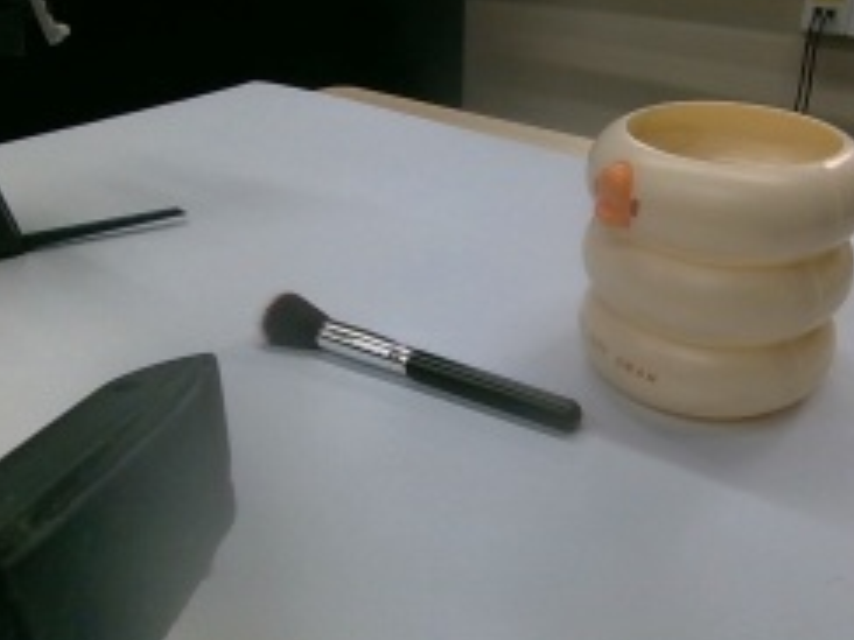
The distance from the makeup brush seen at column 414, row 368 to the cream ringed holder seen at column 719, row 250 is 12.7 centimetres.
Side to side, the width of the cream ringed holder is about 9.4 centimetres.
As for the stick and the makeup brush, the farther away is the stick.
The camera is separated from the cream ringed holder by 24.6 centimetres.
